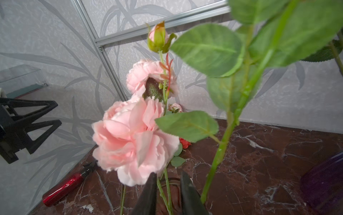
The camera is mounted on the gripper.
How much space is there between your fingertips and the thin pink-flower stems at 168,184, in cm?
10.1 cm.

